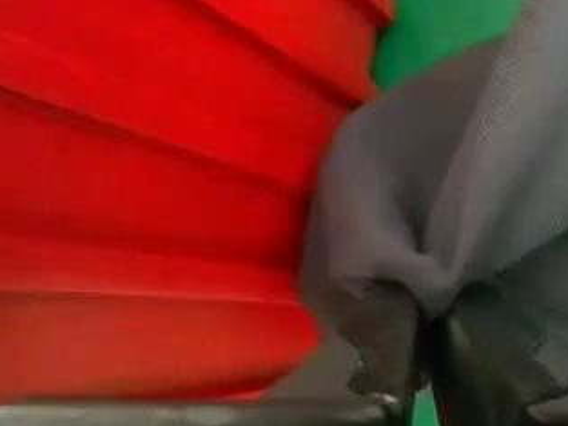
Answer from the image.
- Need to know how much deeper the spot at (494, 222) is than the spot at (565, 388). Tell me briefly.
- 42 mm more distance.
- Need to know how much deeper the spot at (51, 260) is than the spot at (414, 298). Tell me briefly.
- 22 mm more distance.
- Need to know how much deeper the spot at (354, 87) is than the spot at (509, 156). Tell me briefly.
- 85 mm more distance.
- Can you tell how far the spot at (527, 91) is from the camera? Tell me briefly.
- 99 mm from the camera.
